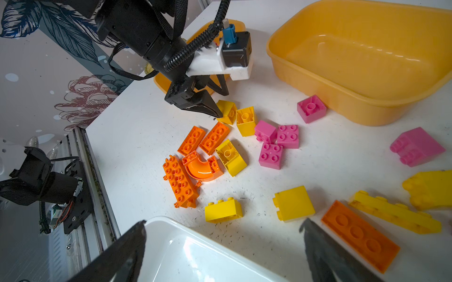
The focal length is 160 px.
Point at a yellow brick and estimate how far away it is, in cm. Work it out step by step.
Position in the image: (292, 201)
Edges: (279, 208), (309, 199)
Size in the image = sqrt((309 - 279)^2 + (208 - 199)^2) = 31 px
True size ≈ 3.8 cm
Depth = focal length * true size / size in the image = 160 * 3.8 / 31 = 19.6 cm
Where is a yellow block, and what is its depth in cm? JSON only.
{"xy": [377, 208], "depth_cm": 16.7}
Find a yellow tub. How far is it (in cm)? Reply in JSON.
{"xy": [366, 54], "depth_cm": 28.4}
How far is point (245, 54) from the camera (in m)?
0.189
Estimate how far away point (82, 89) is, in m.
0.578
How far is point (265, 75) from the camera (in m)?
0.360
